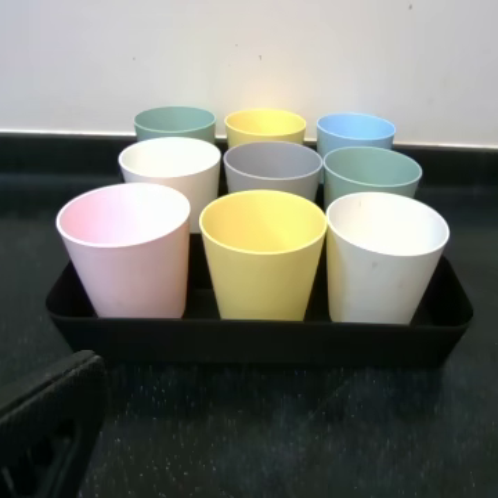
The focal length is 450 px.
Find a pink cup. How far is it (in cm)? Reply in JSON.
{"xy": [126, 249], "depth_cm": 24.0}
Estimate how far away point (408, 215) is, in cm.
29.3
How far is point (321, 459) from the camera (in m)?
0.237
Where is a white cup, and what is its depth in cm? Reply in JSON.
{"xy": [385, 256], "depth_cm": 24.5}
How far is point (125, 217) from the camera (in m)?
0.298
